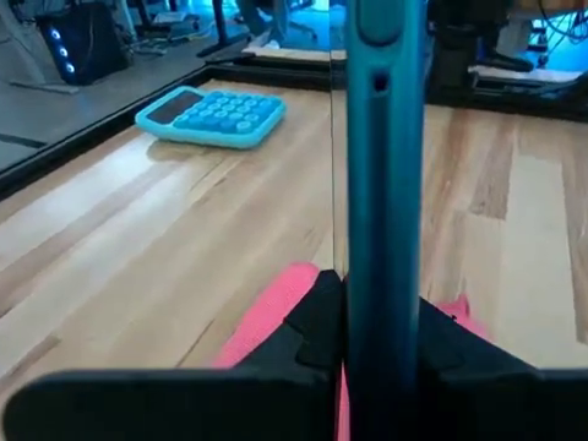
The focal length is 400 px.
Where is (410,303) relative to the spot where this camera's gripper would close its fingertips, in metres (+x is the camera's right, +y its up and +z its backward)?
(0.001, 0.006, 0.045)

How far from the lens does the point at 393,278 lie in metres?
0.06

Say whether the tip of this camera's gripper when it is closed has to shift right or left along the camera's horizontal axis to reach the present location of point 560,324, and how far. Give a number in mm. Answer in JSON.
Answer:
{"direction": "right", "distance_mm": 151}

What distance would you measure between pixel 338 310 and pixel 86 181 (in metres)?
0.42

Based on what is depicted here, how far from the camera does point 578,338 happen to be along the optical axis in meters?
0.23

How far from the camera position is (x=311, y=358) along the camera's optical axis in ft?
0.20

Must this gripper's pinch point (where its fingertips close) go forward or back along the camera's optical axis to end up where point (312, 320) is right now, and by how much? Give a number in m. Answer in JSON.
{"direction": "back", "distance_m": 0.033}

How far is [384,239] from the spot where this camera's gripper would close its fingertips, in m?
0.05

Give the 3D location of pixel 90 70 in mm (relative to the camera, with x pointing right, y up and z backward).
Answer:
(-1758, 1299, -3550)

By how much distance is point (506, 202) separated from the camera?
0.34 metres

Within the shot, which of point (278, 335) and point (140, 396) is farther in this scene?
point (278, 335)

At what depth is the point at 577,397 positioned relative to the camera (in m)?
0.03

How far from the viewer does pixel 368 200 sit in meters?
0.06

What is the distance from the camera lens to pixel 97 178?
43.4cm

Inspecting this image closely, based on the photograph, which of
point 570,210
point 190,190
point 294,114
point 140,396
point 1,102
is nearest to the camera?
point 140,396

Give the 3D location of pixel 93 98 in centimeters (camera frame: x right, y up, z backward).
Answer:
(-155.6, 95.0, -319.9)

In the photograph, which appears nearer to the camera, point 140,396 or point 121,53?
point 140,396

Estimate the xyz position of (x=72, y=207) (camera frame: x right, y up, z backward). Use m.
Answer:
(-0.210, 0.012, -0.392)

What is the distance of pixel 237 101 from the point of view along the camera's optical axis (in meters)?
0.50

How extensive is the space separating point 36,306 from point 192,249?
0.11 metres

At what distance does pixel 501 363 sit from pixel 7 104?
4.02 m

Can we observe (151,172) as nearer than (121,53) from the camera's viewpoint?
Yes

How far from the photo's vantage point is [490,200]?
13.58 inches

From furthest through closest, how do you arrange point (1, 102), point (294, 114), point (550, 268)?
point (1, 102) → point (294, 114) → point (550, 268)

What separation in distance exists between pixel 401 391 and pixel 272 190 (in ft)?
1.08

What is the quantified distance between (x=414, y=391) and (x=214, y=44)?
14.907 ft

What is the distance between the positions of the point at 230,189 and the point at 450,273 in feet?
0.72
